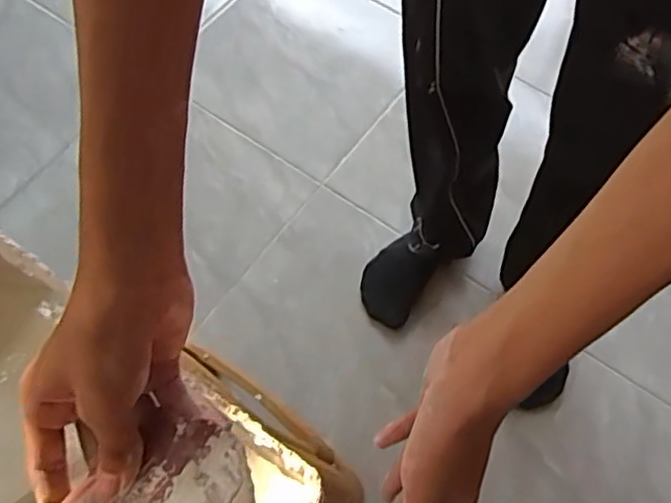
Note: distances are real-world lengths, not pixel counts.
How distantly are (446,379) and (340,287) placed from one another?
714 mm

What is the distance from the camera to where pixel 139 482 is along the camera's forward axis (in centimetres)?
33.3

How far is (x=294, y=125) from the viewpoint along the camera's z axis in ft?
3.655

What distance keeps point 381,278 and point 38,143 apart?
2.112ft

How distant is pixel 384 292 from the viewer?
1003mm

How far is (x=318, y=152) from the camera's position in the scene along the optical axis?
1107 millimetres

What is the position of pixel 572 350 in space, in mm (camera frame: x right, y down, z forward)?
(105, 43, 275)

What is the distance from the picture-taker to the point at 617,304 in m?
0.257

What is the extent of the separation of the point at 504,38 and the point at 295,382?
574mm

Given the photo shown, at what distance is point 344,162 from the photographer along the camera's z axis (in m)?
1.098

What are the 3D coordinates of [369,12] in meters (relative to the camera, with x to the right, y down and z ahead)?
(0.070, -0.456, 1.202)

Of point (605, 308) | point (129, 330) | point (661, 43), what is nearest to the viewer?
point (605, 308)

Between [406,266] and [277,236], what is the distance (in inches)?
8.58

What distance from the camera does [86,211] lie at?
30.6 cm

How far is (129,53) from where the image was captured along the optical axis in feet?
0.936

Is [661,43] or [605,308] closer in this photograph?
[605,308]

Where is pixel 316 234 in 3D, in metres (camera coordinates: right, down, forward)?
(-0.026, -0.030, 1.063)

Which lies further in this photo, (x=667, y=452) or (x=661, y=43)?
(x=667, y=452)

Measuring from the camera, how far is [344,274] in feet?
3.386

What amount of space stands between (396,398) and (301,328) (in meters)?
0.189

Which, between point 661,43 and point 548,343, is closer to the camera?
point 548,343

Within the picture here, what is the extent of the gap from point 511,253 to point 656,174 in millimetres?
680

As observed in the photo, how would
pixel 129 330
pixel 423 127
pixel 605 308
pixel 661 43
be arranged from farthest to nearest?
1. pixel 423 127
2. pixel 661 43
3. pixel 129 330
4. pixel 605 308
